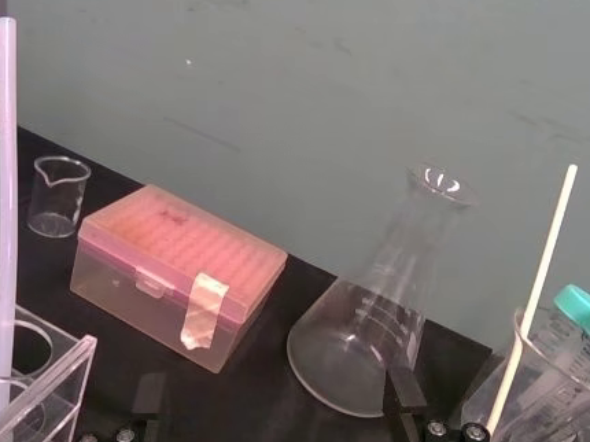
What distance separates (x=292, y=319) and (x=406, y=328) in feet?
0.342

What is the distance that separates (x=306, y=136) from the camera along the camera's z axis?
28.21 inches

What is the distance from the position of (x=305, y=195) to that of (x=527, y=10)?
34.2cm

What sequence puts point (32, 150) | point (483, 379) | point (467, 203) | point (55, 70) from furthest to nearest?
point (55, 70) > point (32, 150) > point (483, 379) > point (467, 203)

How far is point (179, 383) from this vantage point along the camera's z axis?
0.313m

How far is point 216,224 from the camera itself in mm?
375

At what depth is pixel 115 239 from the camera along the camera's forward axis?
12.58 inches

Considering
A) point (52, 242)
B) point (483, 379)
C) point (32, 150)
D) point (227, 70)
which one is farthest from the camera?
point (227, 70)

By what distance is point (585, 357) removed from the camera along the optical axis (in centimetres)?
30.5

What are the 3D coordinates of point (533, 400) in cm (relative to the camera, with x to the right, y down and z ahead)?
(12.9, 9.7, 31.0)

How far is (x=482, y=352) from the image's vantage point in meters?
0.464

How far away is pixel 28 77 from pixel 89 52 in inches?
4.92

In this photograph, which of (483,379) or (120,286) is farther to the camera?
(483,379)

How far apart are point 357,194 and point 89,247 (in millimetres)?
460

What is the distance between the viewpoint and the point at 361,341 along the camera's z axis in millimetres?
327

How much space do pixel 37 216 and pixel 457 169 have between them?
497mm

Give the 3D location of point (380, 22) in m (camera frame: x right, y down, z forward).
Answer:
(0.101, -0.237, 0.644)

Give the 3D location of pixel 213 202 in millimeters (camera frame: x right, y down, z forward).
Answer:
(-121, -28, 788)

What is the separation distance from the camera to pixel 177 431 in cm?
28.5

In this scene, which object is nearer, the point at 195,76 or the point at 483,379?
the point at 483,379

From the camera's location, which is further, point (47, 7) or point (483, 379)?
point (47, 7)

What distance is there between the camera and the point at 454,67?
643 mm

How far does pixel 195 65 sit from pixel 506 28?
386 millimetres
